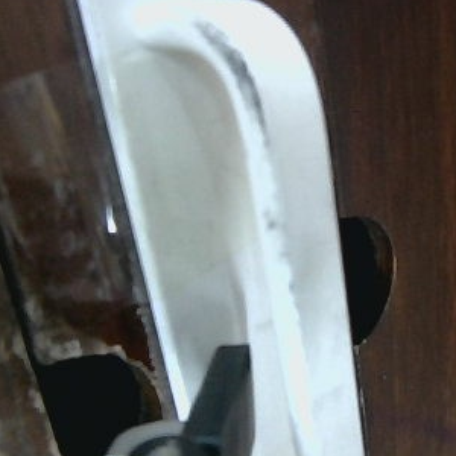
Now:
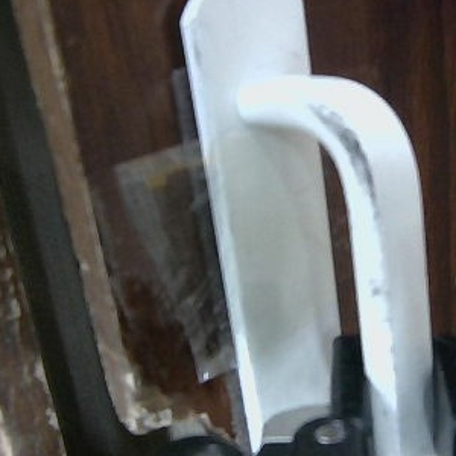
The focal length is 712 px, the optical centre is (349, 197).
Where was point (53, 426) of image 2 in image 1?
[39, 408]
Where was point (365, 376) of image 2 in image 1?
moved
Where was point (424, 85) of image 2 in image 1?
[453, 12]
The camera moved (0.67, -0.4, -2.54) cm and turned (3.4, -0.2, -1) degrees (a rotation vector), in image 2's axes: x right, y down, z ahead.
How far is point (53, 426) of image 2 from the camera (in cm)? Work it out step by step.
In image 1: (39, 408)
Lens distortion: small
With the camera's turn undone = (39, 408) rotated by (-3.4, 0.2, 1) degrees = (32, 449)
Disparity in y = 449 - 426 = 23 px
Pixels from centre = 449 - 197 = 252 px
Depth = (focal length * move down - pixels from centre * move ahead) / disparity = (712 * (-0.4) - 252 * (-2.54)) / 23 = (-284.8 - (-640.08)) / 23 = 355.28 / 23 = 15.4 cm
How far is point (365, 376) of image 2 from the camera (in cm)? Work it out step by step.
In image 1: it moved, so can't triangulate
Estimated depth ≈ 13.4 cm
